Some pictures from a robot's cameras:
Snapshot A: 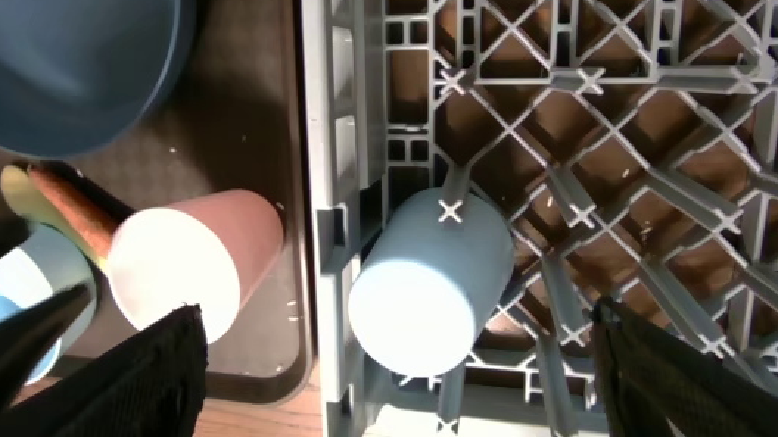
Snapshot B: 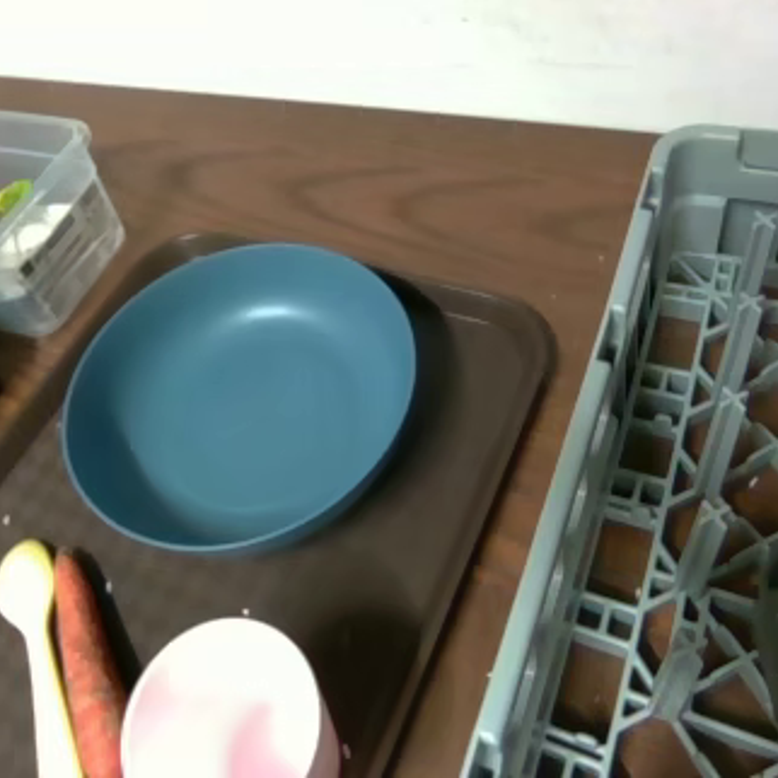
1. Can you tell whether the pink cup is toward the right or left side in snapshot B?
left
